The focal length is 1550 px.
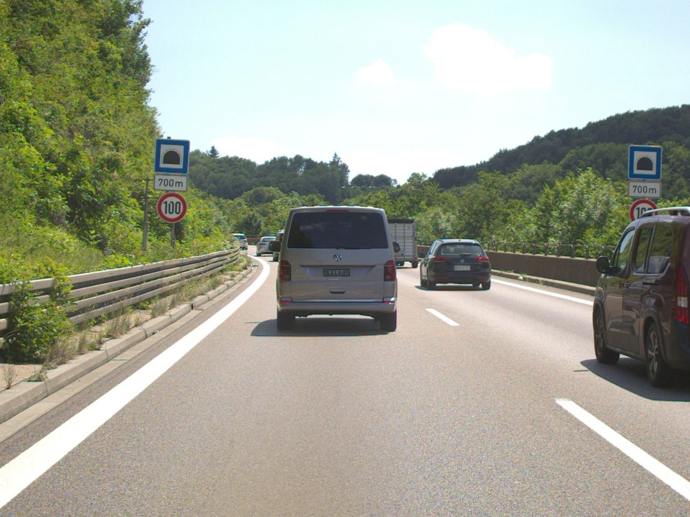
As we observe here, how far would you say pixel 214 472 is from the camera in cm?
985

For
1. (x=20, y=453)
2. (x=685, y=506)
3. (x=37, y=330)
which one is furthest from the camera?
(x=37, y=330)

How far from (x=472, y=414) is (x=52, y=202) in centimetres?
2313

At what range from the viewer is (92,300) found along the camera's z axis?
20.7 metres

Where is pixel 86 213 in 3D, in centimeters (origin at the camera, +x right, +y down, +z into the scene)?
(-694, -119, 4173)

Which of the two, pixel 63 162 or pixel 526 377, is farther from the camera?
pixel 63 162

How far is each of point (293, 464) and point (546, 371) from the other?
7.43m

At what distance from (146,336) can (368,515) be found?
12.9 meters

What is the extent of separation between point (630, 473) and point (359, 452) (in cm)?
187

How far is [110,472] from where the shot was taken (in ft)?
31.8

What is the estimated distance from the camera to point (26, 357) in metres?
16.2

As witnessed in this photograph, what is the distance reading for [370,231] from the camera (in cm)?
2283

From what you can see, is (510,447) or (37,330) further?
(37,330)

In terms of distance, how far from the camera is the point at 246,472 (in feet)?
32.1

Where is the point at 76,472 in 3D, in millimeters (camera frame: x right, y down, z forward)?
(-1676, 1333, 9713)

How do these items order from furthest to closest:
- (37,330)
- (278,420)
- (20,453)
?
1. (37,330)
2. (278,420)
3. (20,453)

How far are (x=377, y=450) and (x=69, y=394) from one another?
4.47m

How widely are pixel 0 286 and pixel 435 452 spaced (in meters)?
6.15

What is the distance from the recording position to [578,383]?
52.6 ft

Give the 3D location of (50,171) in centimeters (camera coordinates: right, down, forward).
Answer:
(-679, -199, 3585)

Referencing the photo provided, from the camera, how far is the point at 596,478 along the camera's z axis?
969cm

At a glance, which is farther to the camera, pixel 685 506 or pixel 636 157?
pixel 636 157

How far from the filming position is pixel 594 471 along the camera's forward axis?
10054 mm
